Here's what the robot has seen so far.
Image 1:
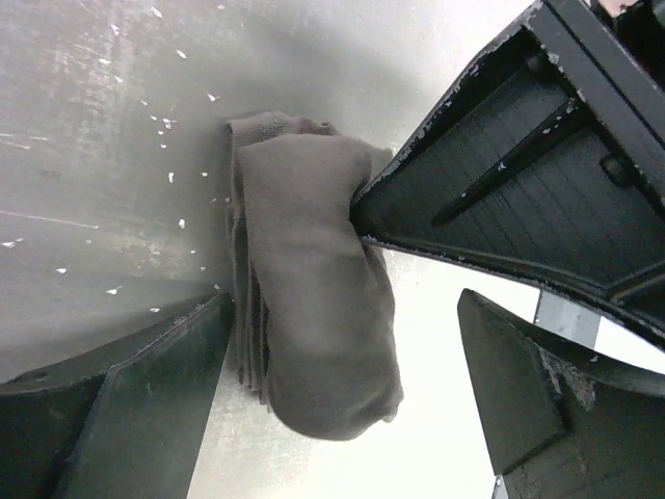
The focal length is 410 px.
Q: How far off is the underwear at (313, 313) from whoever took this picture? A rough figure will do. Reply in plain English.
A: The distance between the lens and the underwear at (313, 313) is 12 cm.
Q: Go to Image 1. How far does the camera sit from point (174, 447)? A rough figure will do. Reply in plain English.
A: Point (174, 447) appears at a camera distance of 10 cm.
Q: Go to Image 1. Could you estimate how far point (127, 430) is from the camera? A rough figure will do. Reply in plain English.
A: The z-distance from the camera to point (127, 430) is 8 cm.
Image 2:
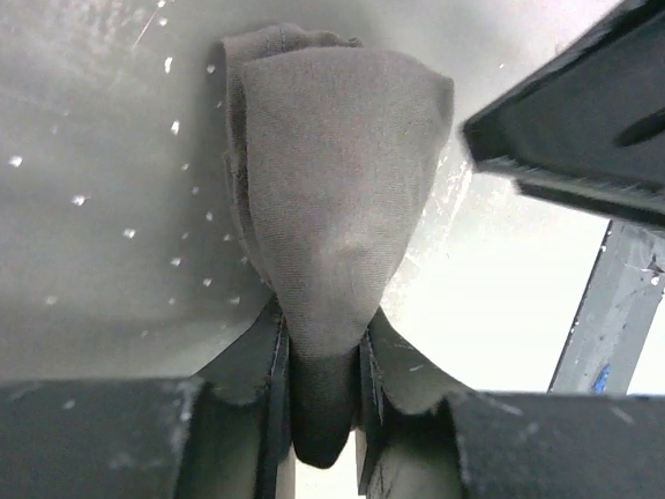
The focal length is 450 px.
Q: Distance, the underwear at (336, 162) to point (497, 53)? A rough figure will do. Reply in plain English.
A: The distance of the underwear at (336, 162) from point (497, 53) is about 12 cm.
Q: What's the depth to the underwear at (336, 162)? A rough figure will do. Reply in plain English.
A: The camera depth at the underwear at (336, 162) is 10 cm.
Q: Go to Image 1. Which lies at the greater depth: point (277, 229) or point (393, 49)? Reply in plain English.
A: Of point (277, 229) and point (393, 49), the one farther from the camera is point (393, 49).
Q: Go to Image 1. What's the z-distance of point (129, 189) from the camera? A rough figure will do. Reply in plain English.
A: The photo places point (129, 189) at a depth of 13 cm.
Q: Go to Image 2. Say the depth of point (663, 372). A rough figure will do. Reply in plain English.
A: In camera coordinates, point (663, 372) has a depth of 41 cm.
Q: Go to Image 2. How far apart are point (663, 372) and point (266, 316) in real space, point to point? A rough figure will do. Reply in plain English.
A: The actual distance between point (663, 372) and point (266, 316) is close to 44 cm.
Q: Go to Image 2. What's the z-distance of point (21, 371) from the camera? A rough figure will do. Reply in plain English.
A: Point (21, 371) lies at roughly 11 cm from the camera.
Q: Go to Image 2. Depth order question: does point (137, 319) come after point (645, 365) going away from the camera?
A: no
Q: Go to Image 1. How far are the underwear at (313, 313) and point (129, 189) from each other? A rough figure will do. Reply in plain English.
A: Measured point to point, the underwear at (313, 313) and point (129, 189) are 7 cm apart.
